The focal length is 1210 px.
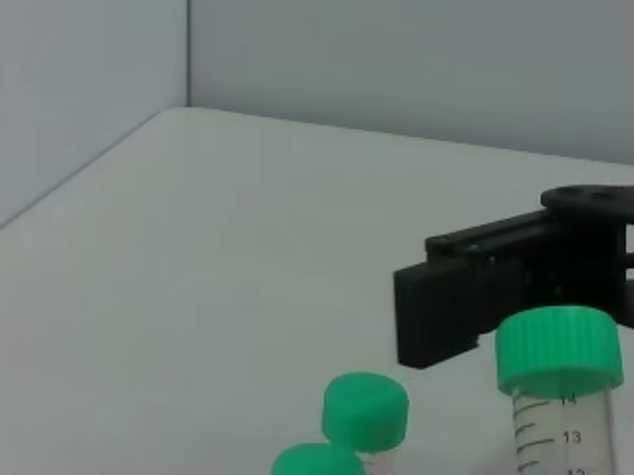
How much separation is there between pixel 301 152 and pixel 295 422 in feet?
1.044

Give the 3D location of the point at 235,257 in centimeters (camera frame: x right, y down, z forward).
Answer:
(-4.2, 1.0, 62.4)

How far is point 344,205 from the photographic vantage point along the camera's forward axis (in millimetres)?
696

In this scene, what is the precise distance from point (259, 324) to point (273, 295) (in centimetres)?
3.2

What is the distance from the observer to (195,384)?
0.506 metres

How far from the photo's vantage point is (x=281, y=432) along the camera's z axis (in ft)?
1.565

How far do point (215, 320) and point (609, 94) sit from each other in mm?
354

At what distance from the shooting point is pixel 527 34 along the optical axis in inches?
31.01

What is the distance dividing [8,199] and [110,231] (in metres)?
0.055

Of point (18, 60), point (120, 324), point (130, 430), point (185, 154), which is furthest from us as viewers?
point (185, 154)

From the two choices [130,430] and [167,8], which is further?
[167,8]

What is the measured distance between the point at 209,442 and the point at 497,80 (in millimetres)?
414

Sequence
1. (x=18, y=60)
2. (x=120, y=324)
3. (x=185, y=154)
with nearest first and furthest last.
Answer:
(x=120, y=324)
(x=18, y=60)
(x=185, y=154)

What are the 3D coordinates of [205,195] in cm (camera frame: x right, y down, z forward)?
(-6.4, -2.4, 69.8)

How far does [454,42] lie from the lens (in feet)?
2.628

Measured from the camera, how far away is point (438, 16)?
797mm

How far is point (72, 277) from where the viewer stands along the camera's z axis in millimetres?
591

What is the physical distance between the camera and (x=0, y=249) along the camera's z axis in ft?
2.016

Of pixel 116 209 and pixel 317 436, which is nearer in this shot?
pixel 317 436

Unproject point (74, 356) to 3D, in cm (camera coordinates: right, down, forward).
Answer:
(-10.5, 5.2, 52.1)

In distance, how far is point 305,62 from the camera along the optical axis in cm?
83.0

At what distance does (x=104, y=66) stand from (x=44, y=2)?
0.277ft

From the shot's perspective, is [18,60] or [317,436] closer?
[317,436]
